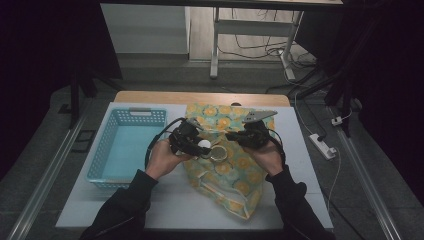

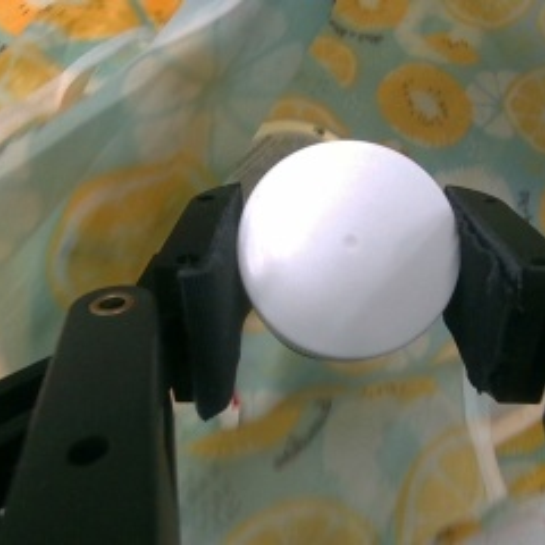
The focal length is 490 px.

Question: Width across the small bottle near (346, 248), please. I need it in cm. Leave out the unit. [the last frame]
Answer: 3.7

